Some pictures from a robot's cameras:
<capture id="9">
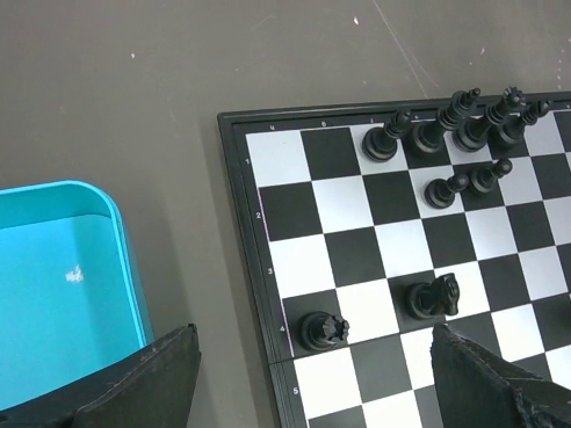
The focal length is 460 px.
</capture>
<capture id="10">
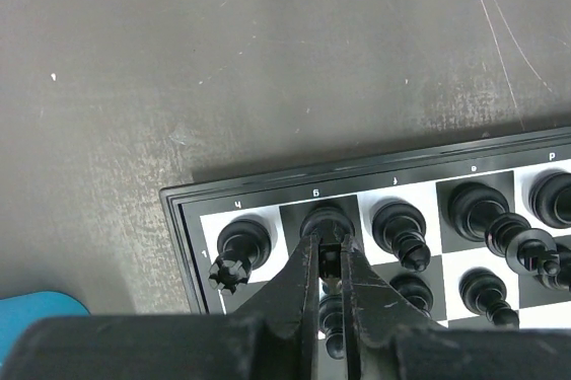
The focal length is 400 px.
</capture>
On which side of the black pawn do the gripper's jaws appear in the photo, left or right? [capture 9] left
